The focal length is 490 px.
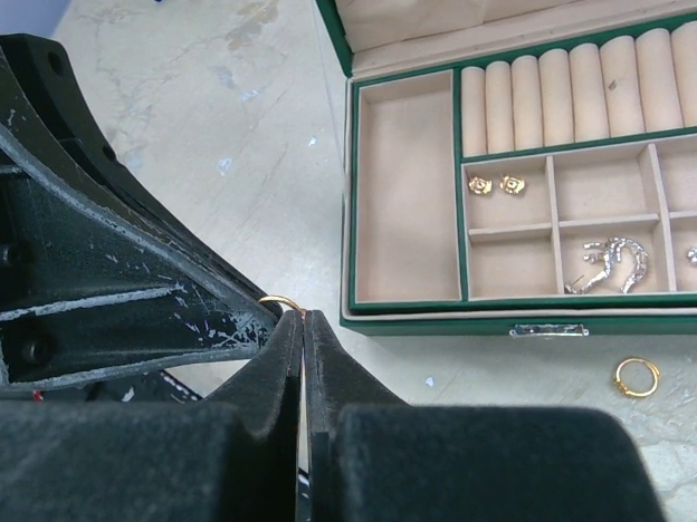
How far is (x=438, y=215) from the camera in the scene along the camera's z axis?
1.006ft

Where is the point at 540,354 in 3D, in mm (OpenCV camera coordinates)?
(117, 58, 307)

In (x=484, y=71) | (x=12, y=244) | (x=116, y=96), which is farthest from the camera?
(x=116, y=96)

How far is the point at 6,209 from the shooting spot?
129mm

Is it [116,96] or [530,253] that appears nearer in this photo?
[530,253]

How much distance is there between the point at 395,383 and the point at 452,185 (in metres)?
0.135

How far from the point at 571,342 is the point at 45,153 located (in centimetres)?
29.1

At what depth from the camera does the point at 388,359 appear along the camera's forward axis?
336 millimetres

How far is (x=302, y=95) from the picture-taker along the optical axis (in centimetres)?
41.6

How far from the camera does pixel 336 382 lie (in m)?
0.089

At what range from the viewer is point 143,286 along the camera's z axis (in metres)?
0.138

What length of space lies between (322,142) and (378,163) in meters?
0.085

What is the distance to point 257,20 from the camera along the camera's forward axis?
1.494 feet

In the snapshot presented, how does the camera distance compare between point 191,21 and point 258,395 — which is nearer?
point 258,395

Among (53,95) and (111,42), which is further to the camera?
(111,42)

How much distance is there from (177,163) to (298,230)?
0.151 m

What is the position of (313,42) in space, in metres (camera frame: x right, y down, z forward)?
(-0.032, -0.191, 0.426)

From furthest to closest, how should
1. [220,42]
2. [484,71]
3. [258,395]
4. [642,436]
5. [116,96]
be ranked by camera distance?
[116,96], [220,42], [484,71], [642,436], [258,395]

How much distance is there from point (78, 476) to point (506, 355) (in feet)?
1.015

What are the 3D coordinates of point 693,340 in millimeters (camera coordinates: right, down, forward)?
(192, 45, 285)

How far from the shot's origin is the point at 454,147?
298 millimetres

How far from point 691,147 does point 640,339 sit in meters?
0.108

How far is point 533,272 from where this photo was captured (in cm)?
27.8
